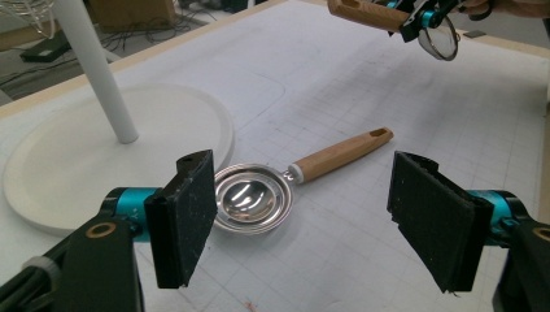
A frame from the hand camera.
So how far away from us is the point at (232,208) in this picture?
about 221 mm

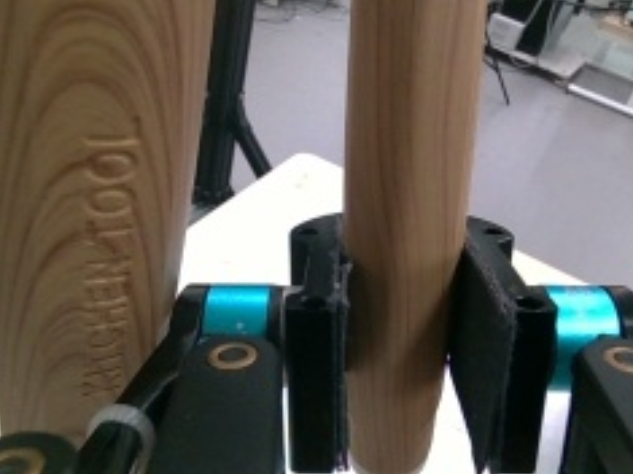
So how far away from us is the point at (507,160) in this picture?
about 2356 mm

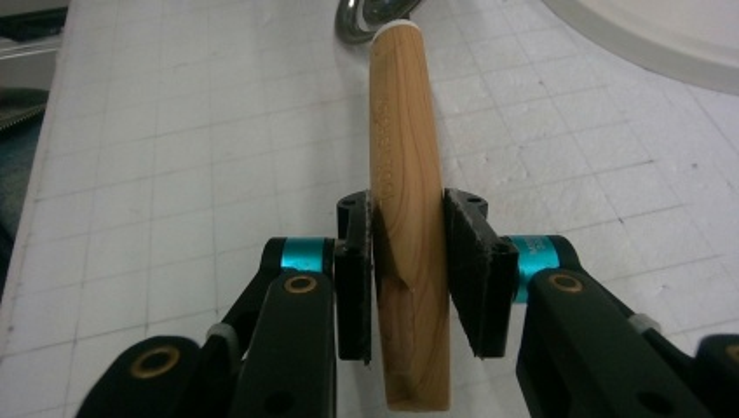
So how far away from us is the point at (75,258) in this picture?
about 136 mm

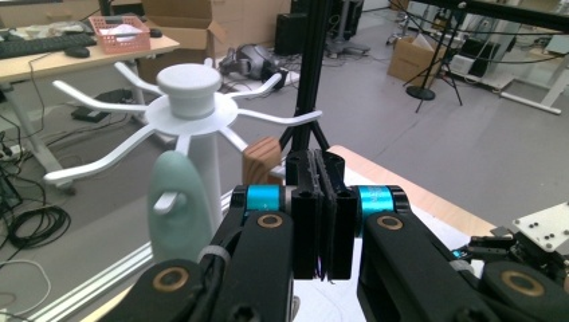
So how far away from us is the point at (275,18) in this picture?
about 3142 mm

